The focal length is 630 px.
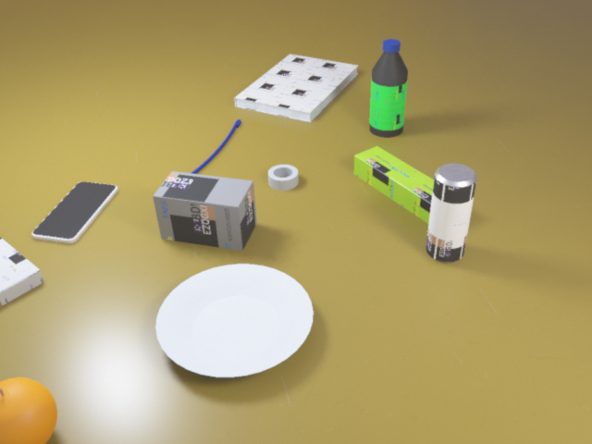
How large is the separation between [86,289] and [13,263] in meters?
0.110

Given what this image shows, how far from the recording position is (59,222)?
3.140ft

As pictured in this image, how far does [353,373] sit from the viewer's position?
719mm

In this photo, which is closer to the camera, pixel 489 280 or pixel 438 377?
pixel 438 377

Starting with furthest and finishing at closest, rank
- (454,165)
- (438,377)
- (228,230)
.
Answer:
(228,230) > (454,165) > (438,377)

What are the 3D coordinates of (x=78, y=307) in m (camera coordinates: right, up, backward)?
(-0.282, -0.111, -0.820)

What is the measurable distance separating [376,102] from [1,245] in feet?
2.143

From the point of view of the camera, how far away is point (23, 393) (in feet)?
2.042

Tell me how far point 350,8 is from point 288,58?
427mm

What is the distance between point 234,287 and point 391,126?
0.479 m

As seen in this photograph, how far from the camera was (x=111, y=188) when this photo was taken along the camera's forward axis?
102.9 cm

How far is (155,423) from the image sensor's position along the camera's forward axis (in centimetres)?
67.4

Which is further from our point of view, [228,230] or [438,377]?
[228,230]

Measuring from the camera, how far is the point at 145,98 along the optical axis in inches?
51.72

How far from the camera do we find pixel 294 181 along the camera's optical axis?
1024 millimetres

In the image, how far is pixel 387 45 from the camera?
106.9 centimetres

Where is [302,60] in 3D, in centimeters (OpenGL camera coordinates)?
(1.6, 36.0, -140.2)
